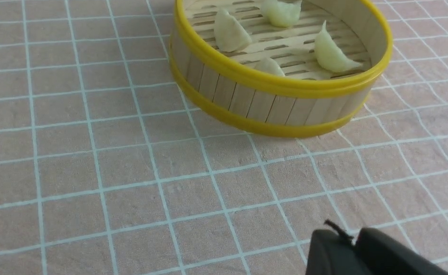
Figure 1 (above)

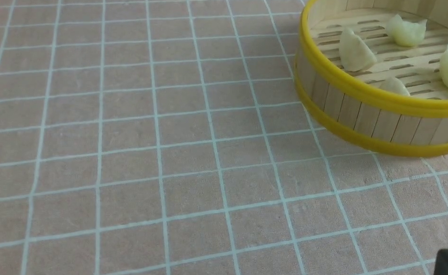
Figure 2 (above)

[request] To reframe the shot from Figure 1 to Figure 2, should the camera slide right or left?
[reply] left
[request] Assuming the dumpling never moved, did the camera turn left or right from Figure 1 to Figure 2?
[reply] left
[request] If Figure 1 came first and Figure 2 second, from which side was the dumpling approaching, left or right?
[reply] left
